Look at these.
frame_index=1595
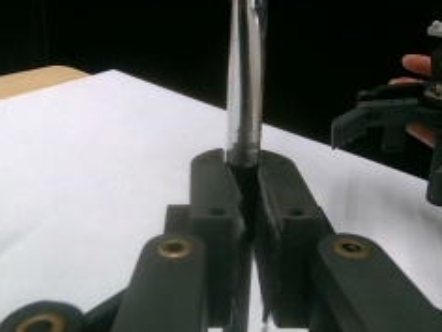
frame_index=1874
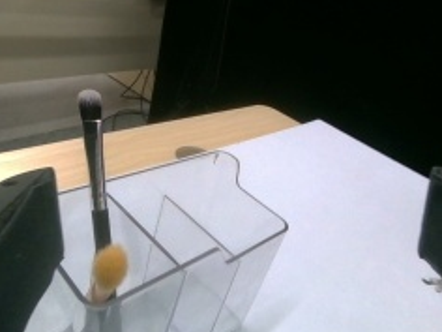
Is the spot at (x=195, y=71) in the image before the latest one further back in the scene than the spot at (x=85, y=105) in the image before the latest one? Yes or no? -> Yes
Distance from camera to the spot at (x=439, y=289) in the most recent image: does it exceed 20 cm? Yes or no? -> Yes
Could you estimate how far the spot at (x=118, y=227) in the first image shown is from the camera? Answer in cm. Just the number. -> 29.8
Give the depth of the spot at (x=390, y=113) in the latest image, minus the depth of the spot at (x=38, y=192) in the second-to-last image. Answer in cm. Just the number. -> 81.9
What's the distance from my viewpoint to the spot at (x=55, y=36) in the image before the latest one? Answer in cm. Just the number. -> 138.1
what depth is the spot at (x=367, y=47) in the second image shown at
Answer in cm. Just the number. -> 113.5
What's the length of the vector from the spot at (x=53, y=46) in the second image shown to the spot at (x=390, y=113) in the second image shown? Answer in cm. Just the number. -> 118.5
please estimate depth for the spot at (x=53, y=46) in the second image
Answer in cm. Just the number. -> 148.1
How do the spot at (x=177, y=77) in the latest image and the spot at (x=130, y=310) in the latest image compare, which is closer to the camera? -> spot at (x=130, y=310) in the latest image
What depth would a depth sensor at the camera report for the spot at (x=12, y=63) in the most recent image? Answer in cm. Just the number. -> 138.9
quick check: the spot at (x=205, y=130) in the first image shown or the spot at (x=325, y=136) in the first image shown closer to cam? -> spot at (x=205, y=130) in the first image shown
